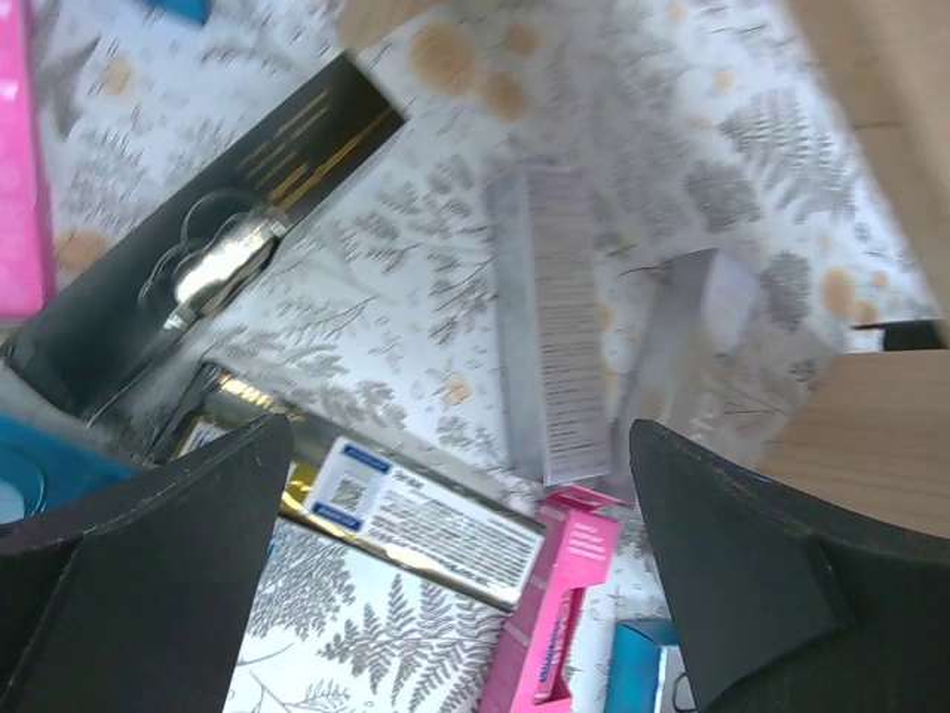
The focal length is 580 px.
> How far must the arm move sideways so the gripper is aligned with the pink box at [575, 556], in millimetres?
62 mm to the right
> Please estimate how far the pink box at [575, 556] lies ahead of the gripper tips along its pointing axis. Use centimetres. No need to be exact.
4 cm
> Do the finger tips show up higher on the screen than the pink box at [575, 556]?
yes
